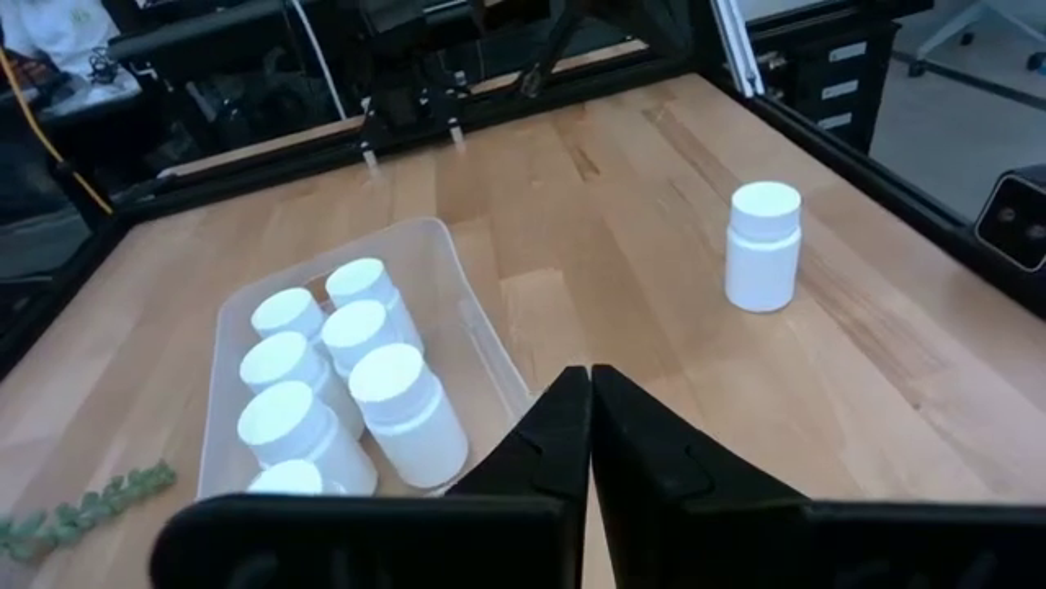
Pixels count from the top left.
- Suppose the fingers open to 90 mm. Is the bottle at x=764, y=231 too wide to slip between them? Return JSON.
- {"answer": false}
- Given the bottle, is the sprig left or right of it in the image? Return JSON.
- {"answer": "left"}
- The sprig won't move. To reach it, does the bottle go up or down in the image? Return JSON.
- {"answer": "down"}
